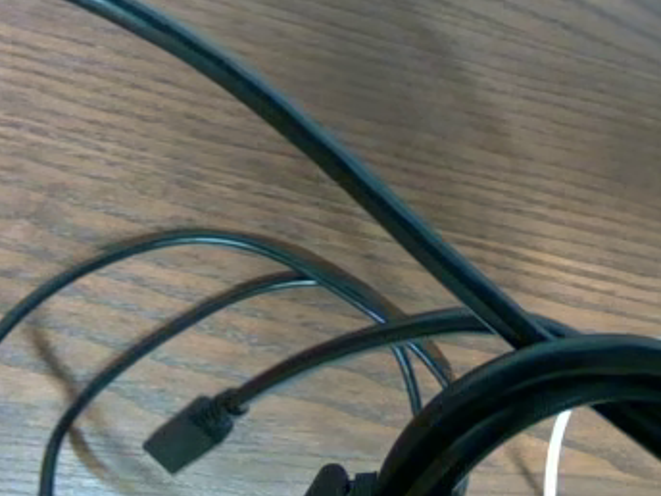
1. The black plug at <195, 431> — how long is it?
0.029 meters
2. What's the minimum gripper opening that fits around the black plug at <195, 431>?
0.018 meters
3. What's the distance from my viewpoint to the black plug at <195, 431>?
0.227 meters
